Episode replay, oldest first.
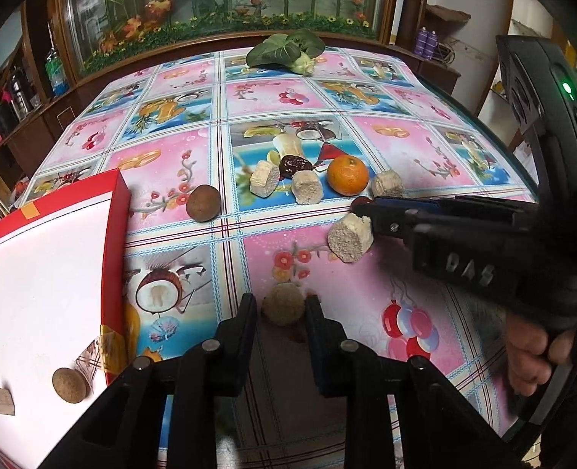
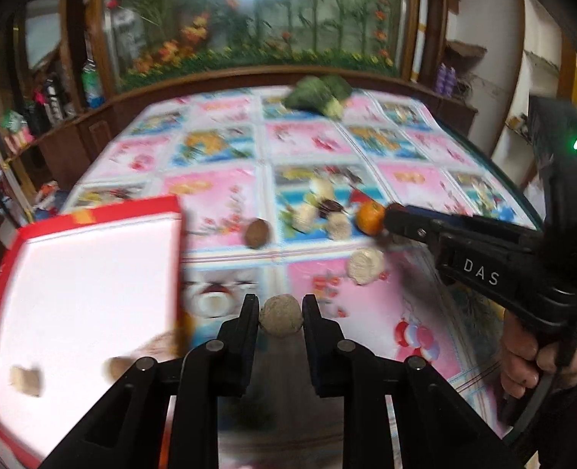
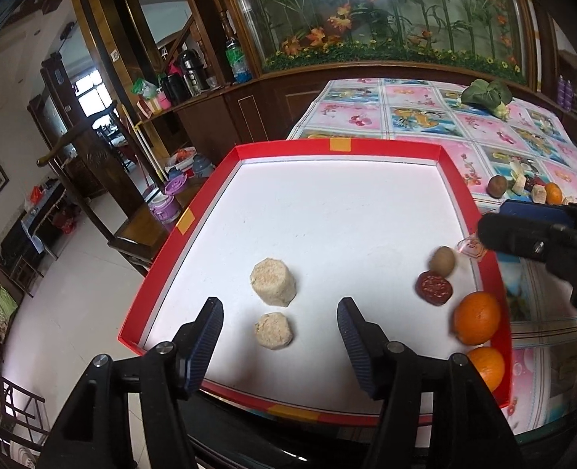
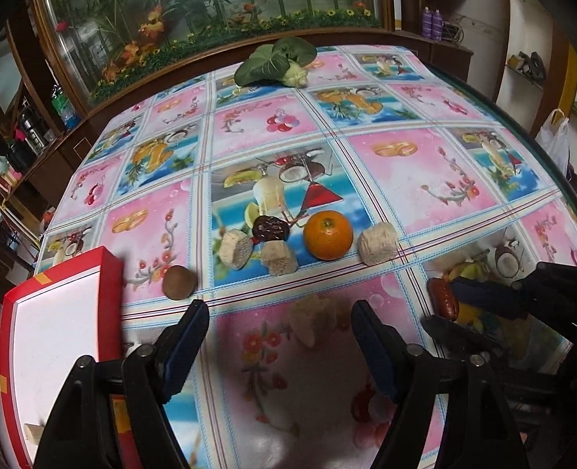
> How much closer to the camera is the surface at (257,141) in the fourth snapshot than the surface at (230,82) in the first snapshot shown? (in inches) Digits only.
2.8
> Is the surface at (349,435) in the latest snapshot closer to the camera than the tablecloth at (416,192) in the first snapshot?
yes
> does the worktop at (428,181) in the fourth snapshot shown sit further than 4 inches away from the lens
yes
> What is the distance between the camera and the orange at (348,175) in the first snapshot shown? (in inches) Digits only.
6.3
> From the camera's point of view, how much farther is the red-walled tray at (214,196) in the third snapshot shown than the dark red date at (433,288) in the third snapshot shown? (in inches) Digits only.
4.7
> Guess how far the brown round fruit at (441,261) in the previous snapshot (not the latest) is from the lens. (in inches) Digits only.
5.4
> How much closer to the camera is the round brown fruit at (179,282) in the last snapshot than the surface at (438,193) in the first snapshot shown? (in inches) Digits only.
2.0
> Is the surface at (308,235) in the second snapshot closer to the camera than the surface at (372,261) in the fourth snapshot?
no
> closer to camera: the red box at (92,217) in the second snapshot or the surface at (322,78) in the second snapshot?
red box at (92,217) in the second snapshot
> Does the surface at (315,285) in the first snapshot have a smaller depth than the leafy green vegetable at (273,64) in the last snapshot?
yes
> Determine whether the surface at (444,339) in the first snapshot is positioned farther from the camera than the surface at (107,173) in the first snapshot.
no
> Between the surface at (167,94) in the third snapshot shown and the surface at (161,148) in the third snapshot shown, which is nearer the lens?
surface at (167,94) in the third snapshot shown
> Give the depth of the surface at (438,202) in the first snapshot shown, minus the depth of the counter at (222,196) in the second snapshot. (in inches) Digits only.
-4.7
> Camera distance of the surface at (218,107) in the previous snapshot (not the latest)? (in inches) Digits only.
49.8
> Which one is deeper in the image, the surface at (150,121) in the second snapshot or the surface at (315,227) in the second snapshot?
surface at (150,121) in the second snapshot
